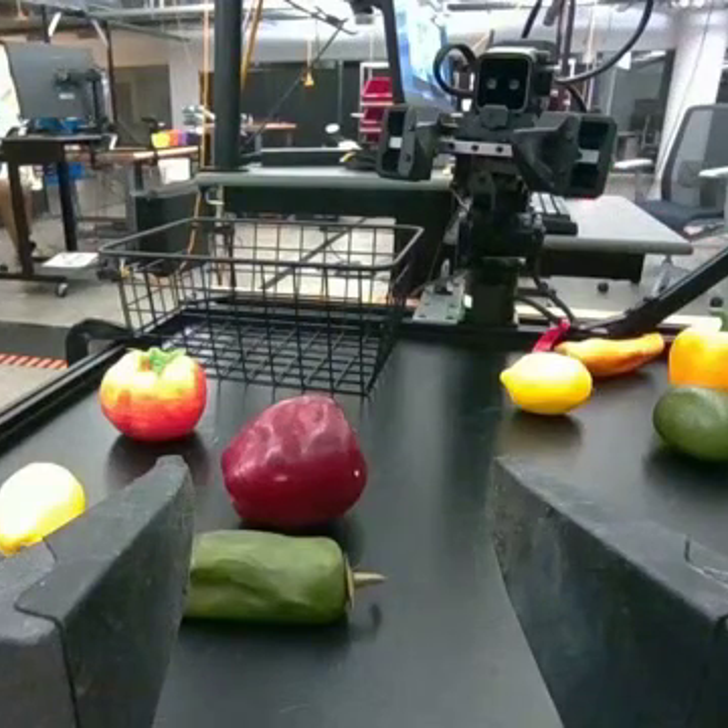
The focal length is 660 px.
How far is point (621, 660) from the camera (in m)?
0.07
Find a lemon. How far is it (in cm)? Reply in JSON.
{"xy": [37, 506], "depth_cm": 35.5}
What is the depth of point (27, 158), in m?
4.17
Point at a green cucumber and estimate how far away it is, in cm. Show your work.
Position in the image: (269, 577)
Endpoints: (281, 623), (287, 534)
Apparent span = √((287 - 281)² + (623 - 534)²) = 89 px
Physical span ≈ 4.2 cm
Depth = focal length × physical span / apparent span = 660 × 4.2 / 89 = 31.1 cm
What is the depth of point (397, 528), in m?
0.40
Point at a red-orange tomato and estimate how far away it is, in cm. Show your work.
Position in the image: (152, 393)
Endpoints: (100, 395), (207, 395)
Apparent span = 207 - 100 = 107 px
Physical span ≈ 8.1 cm
Depth = focal length × physical span / apparent span = 660 × 8.1 / 107 = 50.0 cm
